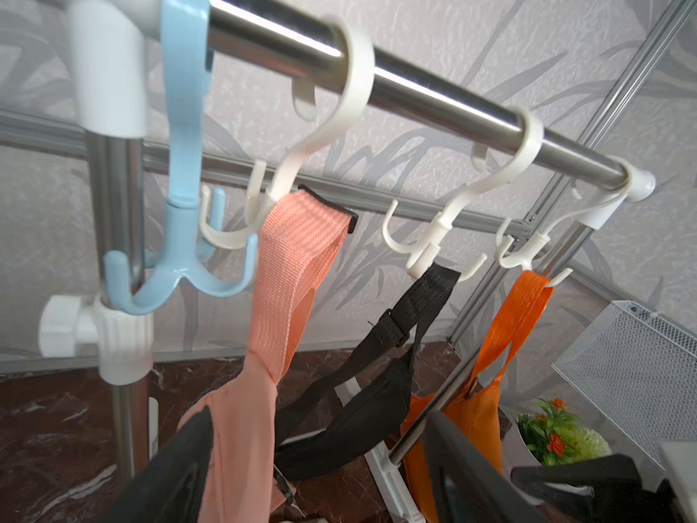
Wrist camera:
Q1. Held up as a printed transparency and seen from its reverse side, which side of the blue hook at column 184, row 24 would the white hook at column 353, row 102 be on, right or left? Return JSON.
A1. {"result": "left"}

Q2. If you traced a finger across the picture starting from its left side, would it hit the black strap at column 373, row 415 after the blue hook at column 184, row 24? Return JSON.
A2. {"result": "yes"}

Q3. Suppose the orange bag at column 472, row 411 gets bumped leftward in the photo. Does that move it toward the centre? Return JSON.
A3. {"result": "yes"}

